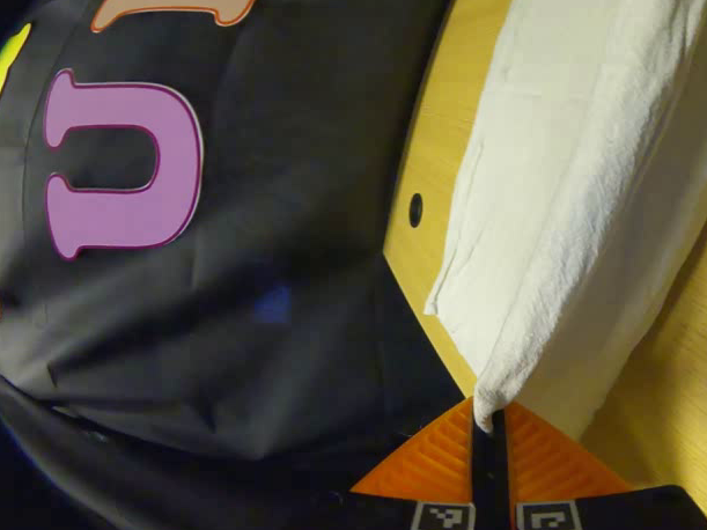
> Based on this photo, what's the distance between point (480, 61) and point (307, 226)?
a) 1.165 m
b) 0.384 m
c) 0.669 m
b
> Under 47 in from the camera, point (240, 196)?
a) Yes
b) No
a
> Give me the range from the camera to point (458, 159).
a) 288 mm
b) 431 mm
b
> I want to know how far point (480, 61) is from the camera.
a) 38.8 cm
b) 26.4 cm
a
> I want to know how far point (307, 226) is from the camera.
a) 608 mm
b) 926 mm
a
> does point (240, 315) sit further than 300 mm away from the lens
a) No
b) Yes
b
